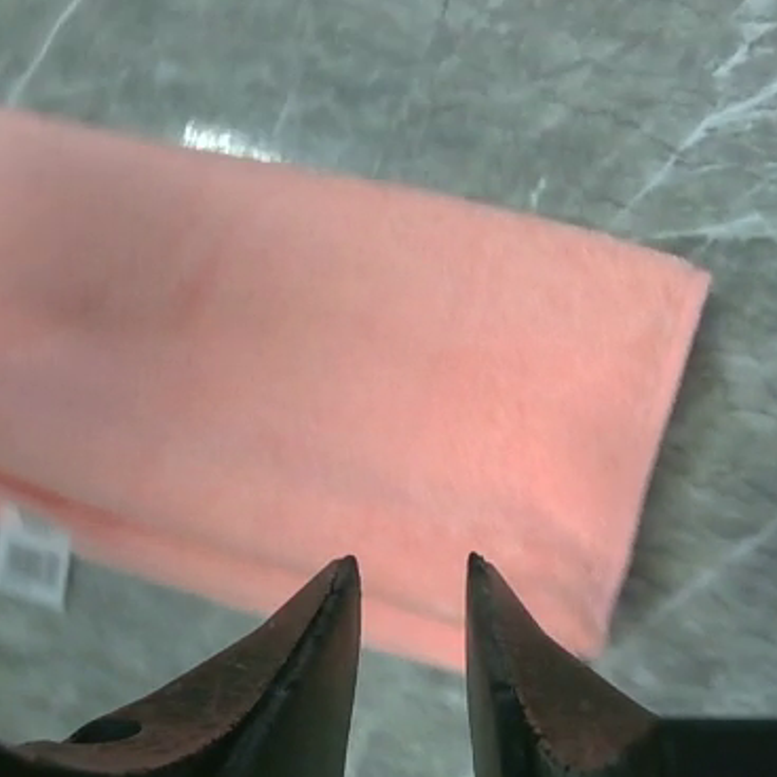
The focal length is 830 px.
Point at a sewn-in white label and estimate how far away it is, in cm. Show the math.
Location: (30, 569)
Opposite edges: (26, 601), (37, 519)
Apparent span = sqrt((37 - 26)**2 + (601 - 519)**2) = 83 px
Physical span ~ 3.2 cm
Distance from the camera = focal length * physical span / apparent span = 830 * 3.2 / 83 = 32.0 cm
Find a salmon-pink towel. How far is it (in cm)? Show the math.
Location: (250, 372)
Opposite edges: (208, 595), (329, 175)
Apparent span = sqrt((329 - 208)**2 + (595 - 175)**2) = 437 px
Physical span ~ 14.9 cm
Distance from the camera = focal length * physical span / apparent span = 830 * 14.9 / 437 = 28.3 cm
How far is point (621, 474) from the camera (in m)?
0.25
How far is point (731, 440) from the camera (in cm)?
26.0
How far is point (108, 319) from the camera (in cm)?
28.9
